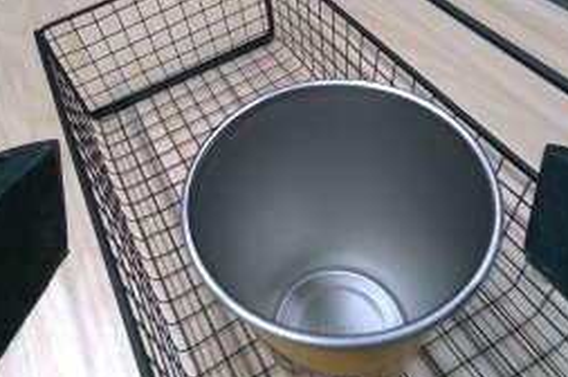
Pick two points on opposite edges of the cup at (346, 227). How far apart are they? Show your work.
Real size ≈ 8.2 cm
Edges: (224, 121), (448, 315)
Size in the image = sqrt((448 - 224)^2 + (315 - 121)^2) = 296 px
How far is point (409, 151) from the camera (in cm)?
16.3
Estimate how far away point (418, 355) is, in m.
0.206
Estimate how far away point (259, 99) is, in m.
0.159
